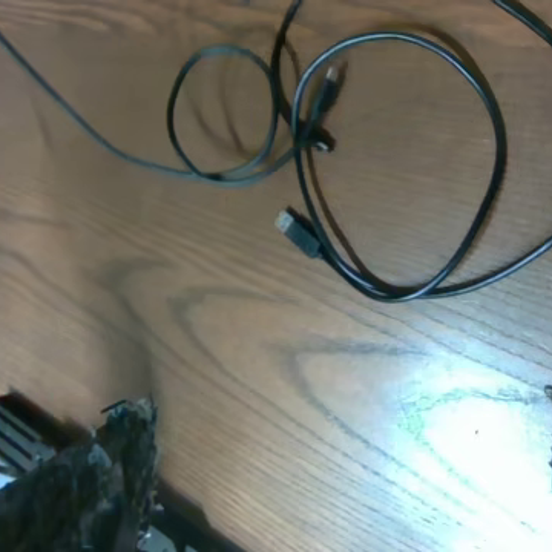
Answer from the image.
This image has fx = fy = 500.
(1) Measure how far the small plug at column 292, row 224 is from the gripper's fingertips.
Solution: About 25.5 centimetres
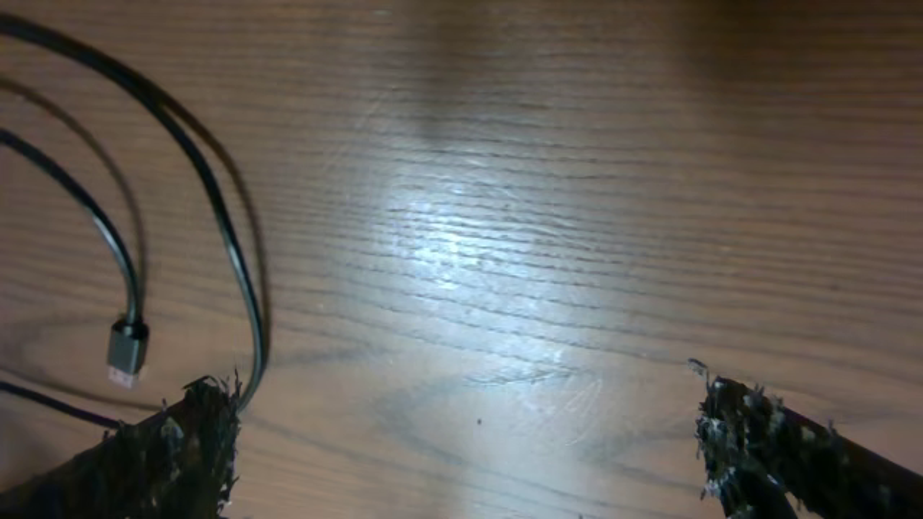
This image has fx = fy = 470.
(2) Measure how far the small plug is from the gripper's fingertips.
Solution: About 19.4 centimetres
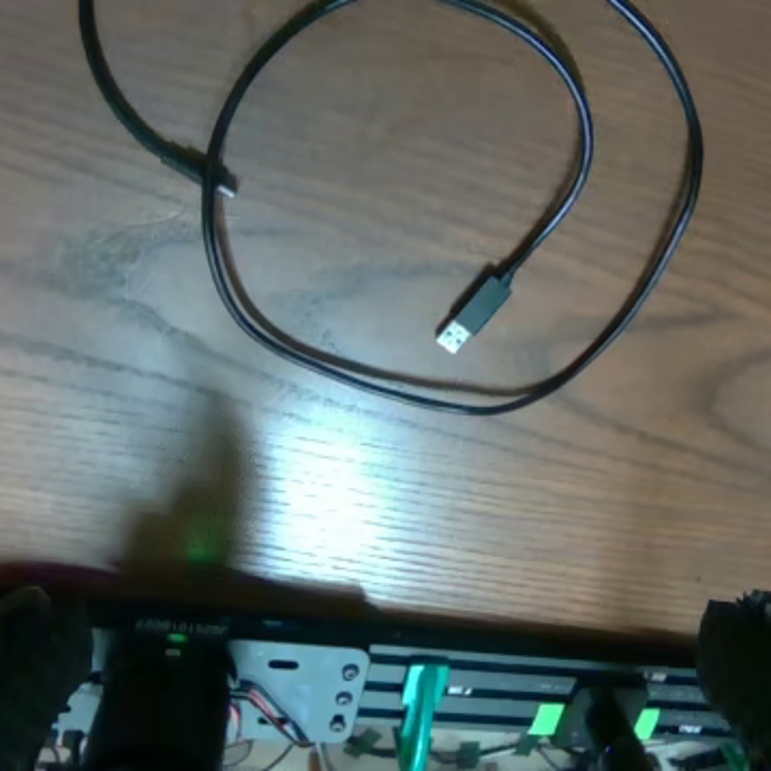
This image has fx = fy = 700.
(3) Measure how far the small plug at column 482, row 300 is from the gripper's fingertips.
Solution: About 23.6 centimetres
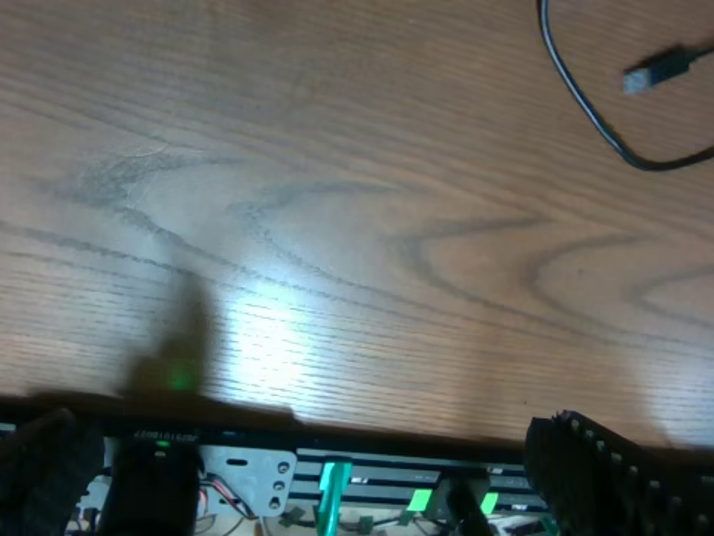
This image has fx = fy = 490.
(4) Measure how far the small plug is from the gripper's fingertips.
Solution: About 34.7 centimetres
